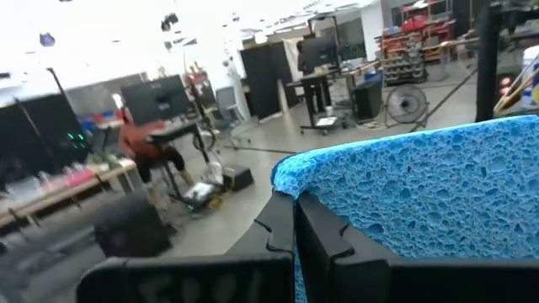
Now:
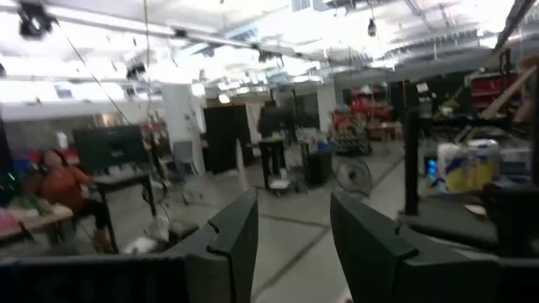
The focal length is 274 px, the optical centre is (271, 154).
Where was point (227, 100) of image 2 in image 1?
[264, 39]
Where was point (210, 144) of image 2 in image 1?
[252, 88]
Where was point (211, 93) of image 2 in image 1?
[247, 34]
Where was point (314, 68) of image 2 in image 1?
out of view
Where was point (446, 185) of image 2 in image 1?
[532, 99]
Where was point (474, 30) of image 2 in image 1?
out of view
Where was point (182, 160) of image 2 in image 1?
[226, 107]
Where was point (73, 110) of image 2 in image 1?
[121, 71]
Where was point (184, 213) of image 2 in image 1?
[234, 158]
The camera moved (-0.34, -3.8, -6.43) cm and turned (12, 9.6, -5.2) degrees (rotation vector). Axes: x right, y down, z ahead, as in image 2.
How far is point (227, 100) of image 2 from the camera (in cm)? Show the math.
In image 1: (264, 39)
Lens distortion: small
Without the rotation = (264, 39) rotated by (-12, -9.6, 5.2) degrees = (227, 99)
Disparity in y = 99 - 100 = -1 px, too small to triangulate
Depth ~ 569.4 cm
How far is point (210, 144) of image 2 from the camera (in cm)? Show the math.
In image 1: (252, 88)
Lens distortion: small
Without the rotation = (252, 88) rotated by (-12, -9.6, 5.2) degrees = (210, 142)
Disparity in y = 142 - 144 = -2 px, too small to triangulate
Depth ~ 542.1 cm
